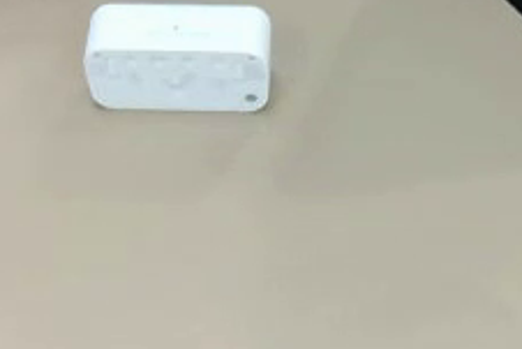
What would the white block at (176, 58) measure tip to tip (metres)? Just the number.
Answer:
0.14
the white block at (176, 58), width
In metres, please. Just the number.
Answer:
0.08
